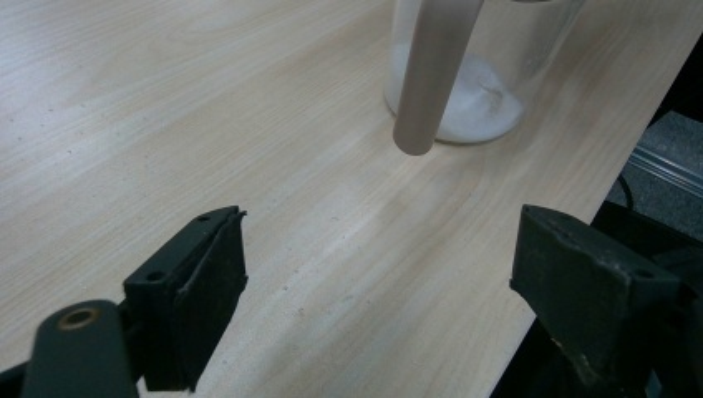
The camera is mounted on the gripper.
Q: Estimate depth: the point at (143, 254). Report lengths in m. Format: JSON
A: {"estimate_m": 0.15}
Q: Estimate depth: the jar at (489, 92). Report lengths in m. Format: JSON
A: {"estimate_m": 0.16}
Q: Estimate depth: the point at (645, 199). Report lengths in m. Format: JSON
A: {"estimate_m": 0.89}
Q: Estimate depth: the point at (22, 335). Report lengths in m. Format: JSON
A: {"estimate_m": 0.12}
Q: Estimate depth: the point at (629, 183). Report lengths in m. Format: JSON
A: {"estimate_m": 0.91}
Q: Estimate depth: the point at (407, 218). Report lengths in m. Format: JSON
A: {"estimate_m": 0.16}
Q: Depth estimate for the point at (116, 259), please. Report lengths in m. Format: JSON
A: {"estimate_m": 0.14}
Q: In this picture, how far from the camera is the point at (82, 234), in m? Format: JSON
A: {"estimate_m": 0.15}
